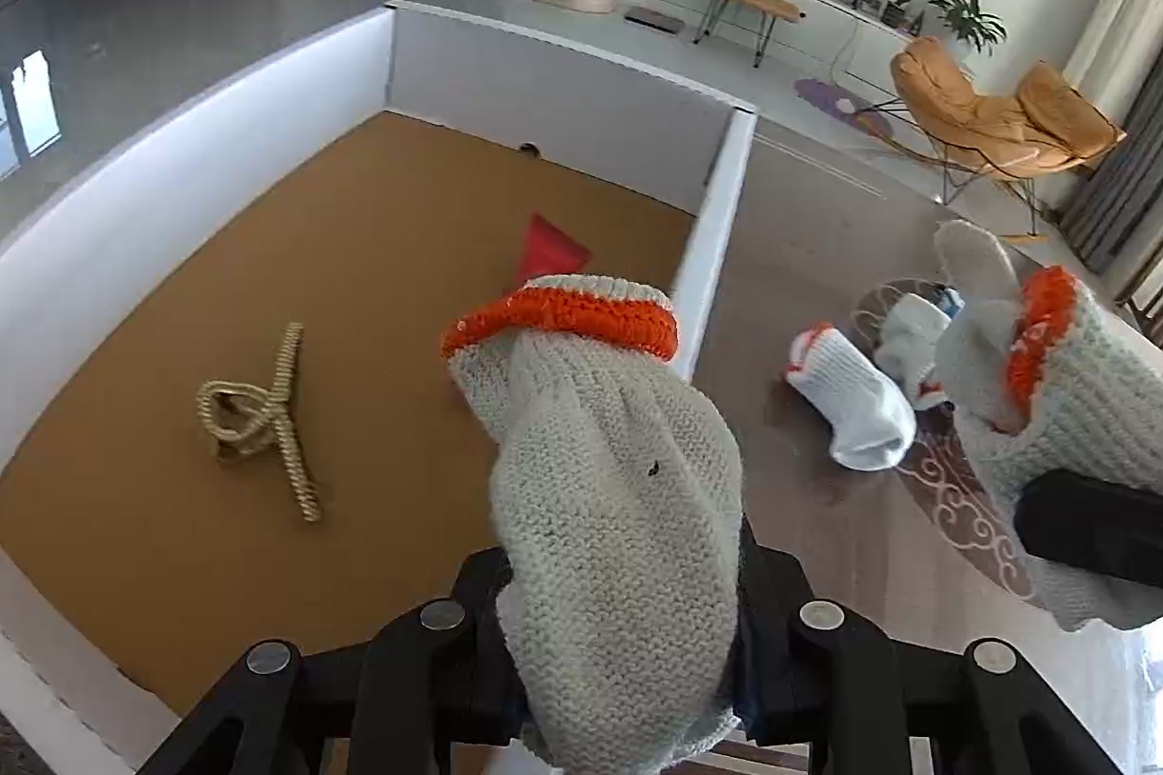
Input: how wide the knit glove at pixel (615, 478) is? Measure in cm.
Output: 3.7 cm.
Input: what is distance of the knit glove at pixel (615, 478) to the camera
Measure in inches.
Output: 3.5 in.
